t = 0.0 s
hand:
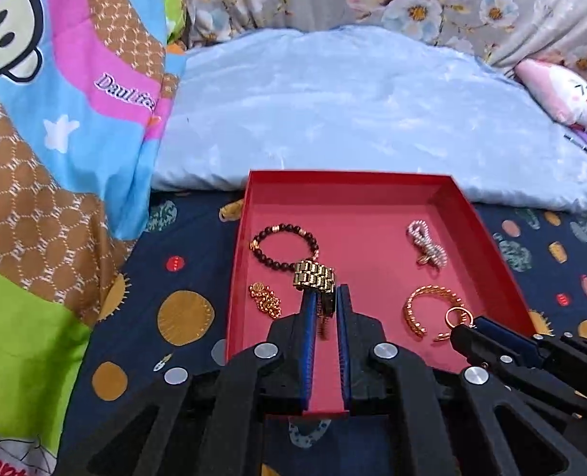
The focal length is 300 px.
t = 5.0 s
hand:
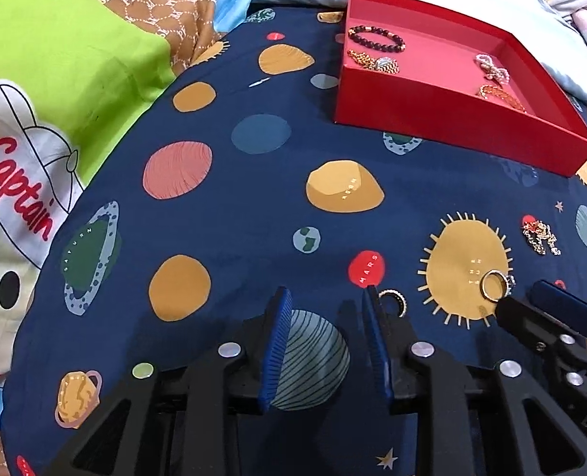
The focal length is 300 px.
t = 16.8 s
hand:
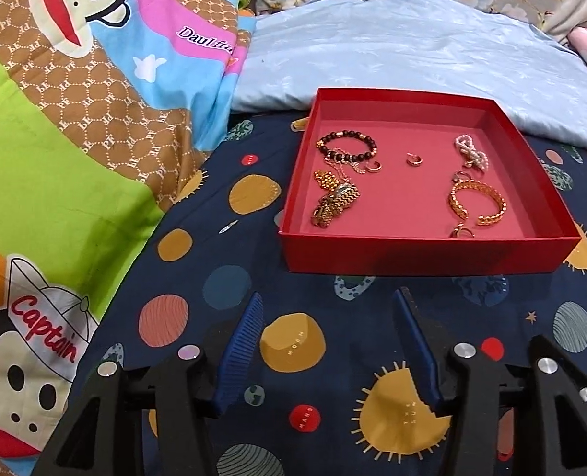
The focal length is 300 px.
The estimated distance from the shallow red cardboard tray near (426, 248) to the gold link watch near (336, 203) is 10 cm.
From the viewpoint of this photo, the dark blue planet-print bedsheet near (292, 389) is 18 cm away.
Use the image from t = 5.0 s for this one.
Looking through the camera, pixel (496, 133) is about 17 cm away.
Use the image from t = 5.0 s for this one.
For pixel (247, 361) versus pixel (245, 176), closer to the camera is pixel (247, 361).
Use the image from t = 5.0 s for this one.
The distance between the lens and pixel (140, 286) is 14 cm.
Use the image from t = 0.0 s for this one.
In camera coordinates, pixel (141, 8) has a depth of 40 cm.
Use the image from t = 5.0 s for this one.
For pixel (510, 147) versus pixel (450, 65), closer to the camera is pixel (510, 147).
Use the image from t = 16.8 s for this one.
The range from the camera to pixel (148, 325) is 22 cm.
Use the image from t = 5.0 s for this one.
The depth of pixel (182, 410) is 7 cm.
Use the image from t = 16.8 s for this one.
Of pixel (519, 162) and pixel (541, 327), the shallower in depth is pixel (541, 327).
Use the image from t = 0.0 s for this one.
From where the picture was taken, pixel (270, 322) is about 24 cm away.
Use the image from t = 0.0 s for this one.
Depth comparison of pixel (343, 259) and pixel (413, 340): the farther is pixel (343, 259).
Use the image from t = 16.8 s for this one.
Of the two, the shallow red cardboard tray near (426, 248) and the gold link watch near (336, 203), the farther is the gold link watch.
